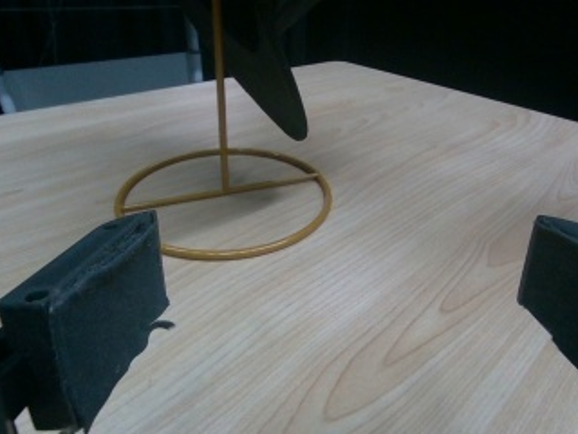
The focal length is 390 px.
[INFO] distant one of the spot at (15, 122), the spot at (232, 358): the spot at (15, 122)
[INFO] the thin upright rod seen at (219, 89) distance from the spot at (401, 154): 20.2cm
[INFO] the spot at (168, 93) → the spot at (479, 232) length: 43.3cm
